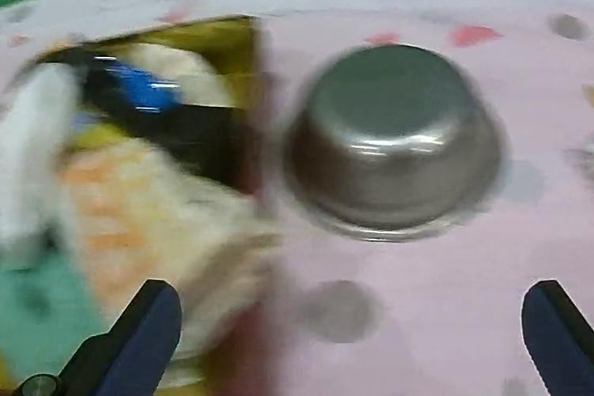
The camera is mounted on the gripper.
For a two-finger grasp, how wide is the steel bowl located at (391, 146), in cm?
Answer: Close to 10.6 centimetres.
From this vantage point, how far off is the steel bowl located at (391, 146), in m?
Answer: It's about 0.228 metres away.
